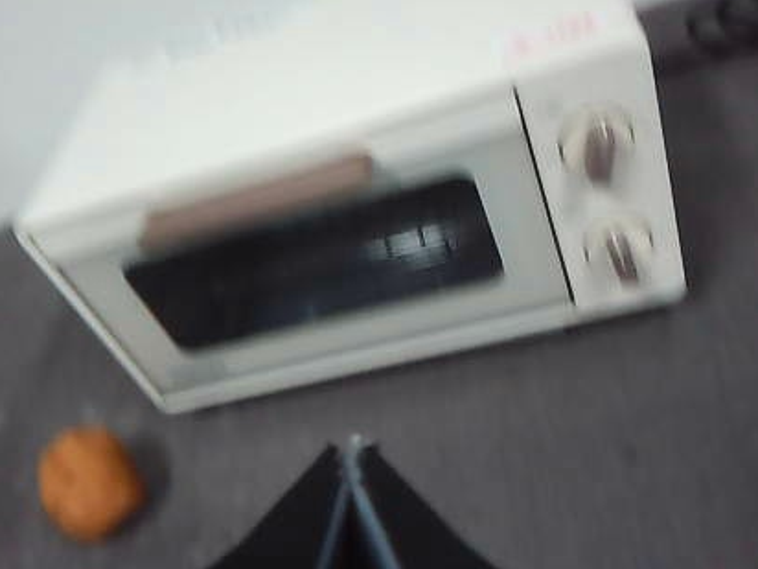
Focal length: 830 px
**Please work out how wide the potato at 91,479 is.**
7.4 centimeters

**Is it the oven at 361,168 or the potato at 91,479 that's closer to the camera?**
the oven

